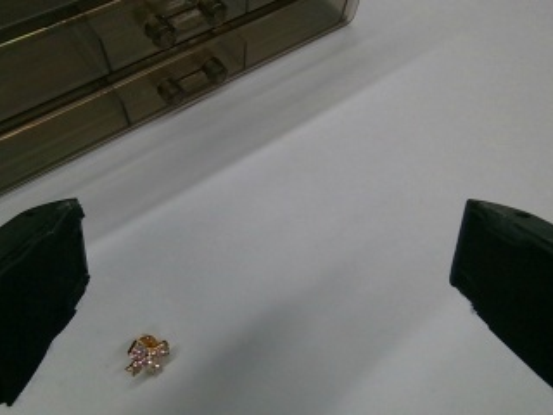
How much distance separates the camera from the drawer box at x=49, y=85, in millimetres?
About 138 millimetres.
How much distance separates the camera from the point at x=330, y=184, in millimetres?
About 186 millimetres.
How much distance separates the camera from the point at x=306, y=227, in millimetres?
About 175 millimetres.
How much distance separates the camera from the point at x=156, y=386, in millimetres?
About 138 millimetres.
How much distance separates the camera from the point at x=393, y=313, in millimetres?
About 162 millimetres.
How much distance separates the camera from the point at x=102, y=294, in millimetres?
About 150 millimetres.
